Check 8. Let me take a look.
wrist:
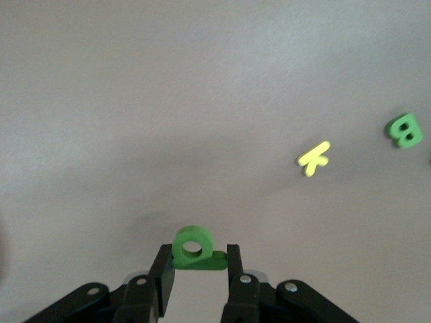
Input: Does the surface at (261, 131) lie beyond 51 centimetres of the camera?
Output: no
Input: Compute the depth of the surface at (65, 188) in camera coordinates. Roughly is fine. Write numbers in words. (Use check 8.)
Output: twenty-seven centimetres
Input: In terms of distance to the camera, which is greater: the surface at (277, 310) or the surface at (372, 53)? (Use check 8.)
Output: the surface at (372, 53)
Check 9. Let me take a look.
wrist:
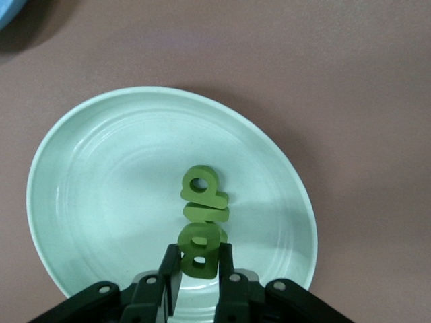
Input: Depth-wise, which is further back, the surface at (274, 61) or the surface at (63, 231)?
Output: the surface at (63, 231)
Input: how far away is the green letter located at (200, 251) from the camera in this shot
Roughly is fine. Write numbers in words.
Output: fifteen centimetres
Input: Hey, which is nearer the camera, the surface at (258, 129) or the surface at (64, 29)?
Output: the surface at (258, 129)
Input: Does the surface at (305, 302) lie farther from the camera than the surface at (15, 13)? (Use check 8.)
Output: no
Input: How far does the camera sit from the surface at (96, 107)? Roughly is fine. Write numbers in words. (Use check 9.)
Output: fifteen centimetres
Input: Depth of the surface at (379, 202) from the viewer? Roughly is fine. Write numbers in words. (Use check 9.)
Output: seventeen centimetres
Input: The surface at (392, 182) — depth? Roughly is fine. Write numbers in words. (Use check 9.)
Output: sixteen centimetres
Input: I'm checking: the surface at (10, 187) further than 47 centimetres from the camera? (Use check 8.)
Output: no
